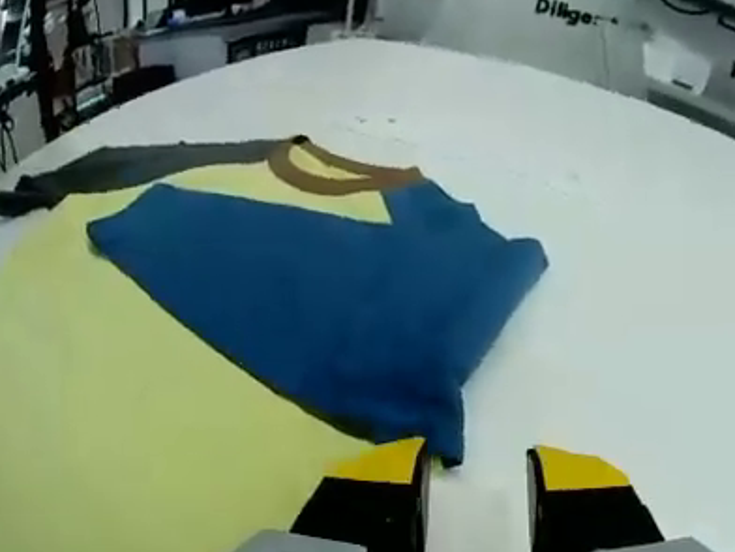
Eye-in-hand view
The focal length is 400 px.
**Is the collar near <340, 169> at less than 40 cm from the camera?**
yes

**Is the point at <372, 126> nearer the camera than the blue sleeve near <329, 301>, or is it the reverse?**
the blue sleeve near <329, 301>

**Estimate how far from the lens the point at <689, 218> is.**
about 26.9 cm

